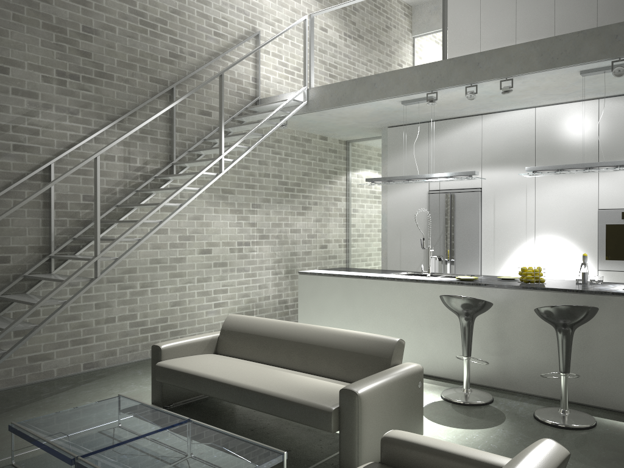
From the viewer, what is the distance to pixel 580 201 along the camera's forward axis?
631 centimetres

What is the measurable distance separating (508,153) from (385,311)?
2.72 metres

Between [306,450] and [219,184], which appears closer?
[306,450]

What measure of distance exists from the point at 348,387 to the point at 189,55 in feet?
16.1

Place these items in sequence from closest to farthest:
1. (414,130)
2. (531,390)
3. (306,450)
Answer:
(306,450) → (531,390) → (414,130)

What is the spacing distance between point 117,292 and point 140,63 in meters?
2.59

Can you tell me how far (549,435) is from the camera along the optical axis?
391cm

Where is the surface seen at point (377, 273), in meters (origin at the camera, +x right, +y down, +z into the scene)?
(0.75, 0.46, 6.18)

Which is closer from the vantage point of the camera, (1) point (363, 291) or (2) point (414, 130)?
(1) point (363, 291)

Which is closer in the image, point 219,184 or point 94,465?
point 94,465

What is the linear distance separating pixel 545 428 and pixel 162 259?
171 inches

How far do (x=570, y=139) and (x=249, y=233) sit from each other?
4203mm

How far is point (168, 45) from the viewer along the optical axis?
21.0 ft

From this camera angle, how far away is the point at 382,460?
2499mm

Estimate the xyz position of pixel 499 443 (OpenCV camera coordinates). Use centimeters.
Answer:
(131, 146, 376)

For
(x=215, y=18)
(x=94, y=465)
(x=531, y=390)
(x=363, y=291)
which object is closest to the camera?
(x=94, y=465)

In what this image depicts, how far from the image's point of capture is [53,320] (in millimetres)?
5363

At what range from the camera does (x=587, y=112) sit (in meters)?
6.25

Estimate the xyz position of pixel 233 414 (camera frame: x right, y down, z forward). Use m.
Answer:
(-0.63, 1.45, 4.34)

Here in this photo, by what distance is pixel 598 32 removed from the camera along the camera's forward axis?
4.83m

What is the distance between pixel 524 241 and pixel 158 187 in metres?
4.49

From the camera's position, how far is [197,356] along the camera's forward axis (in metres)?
4.59

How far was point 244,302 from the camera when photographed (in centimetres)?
737
